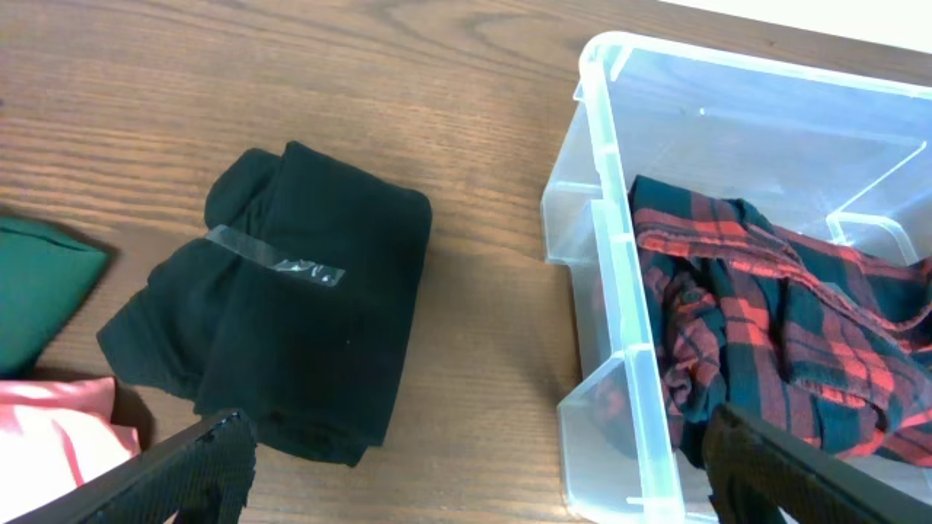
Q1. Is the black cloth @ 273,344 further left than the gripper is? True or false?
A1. true

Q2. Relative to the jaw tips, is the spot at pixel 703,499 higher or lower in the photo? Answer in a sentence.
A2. In the photo, the spot at pixel 703,499 appears lower than the jaw tips.

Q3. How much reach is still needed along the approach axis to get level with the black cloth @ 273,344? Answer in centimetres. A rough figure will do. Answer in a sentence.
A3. Moving straight along its axis, the tool tip reaches the level of the black cloth @ 273,344 after 13 cm.

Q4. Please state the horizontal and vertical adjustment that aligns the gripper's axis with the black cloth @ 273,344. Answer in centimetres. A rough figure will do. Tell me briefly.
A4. Shift 10 cm left and 7 cm down.

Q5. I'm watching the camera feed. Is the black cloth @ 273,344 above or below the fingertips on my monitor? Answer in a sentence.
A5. In the photo, the black cloth @ 273,344 is above the fingertips.

